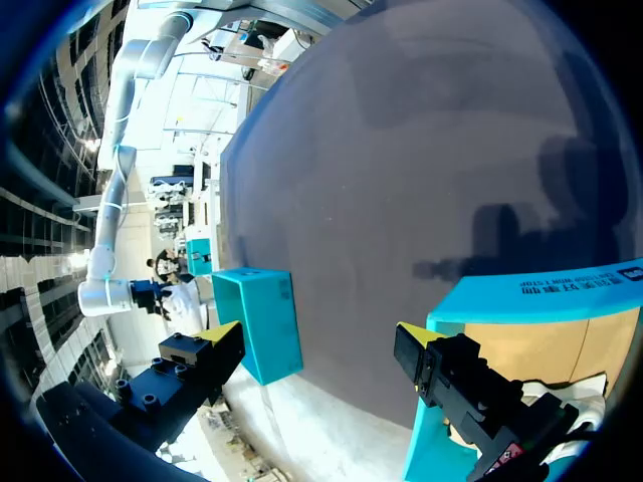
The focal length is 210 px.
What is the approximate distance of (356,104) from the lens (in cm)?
34.3

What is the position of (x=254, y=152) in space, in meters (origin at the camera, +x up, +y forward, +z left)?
(0.337, 0.688, 0.234)

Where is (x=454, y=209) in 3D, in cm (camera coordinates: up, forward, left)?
(4.9, 24.3, -18.2)

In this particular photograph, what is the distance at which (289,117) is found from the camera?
510 millimetres

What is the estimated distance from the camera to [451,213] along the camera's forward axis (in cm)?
24.6

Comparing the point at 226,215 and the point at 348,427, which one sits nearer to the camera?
the point at 226,215

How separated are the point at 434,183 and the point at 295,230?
1.127 ft

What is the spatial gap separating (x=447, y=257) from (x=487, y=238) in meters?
0.065

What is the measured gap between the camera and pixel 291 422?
2463 millimetres

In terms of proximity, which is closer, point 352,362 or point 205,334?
point 205,334

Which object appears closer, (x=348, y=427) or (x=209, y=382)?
(x=209, y=382)

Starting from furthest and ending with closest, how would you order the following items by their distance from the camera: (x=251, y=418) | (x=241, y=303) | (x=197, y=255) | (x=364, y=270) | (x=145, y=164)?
(x=251, y=418), (x=145, y=164), (x=197, y=255), (x=241, y=303), (x=364, y=270)

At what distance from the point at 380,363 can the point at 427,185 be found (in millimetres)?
323

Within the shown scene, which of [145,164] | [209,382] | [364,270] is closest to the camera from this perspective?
[209,382]

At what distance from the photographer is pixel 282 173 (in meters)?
0.550

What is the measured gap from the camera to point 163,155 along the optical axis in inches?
137.38

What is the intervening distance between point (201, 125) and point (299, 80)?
4163 millimetres

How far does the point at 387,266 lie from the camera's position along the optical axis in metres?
0.334

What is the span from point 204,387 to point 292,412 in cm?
332.5

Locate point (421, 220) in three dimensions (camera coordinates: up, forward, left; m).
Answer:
(0.037, 0.283, -0.147)

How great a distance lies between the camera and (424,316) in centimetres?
28.5

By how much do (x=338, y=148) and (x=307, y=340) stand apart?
0.469 m

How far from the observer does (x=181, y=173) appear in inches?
135.51
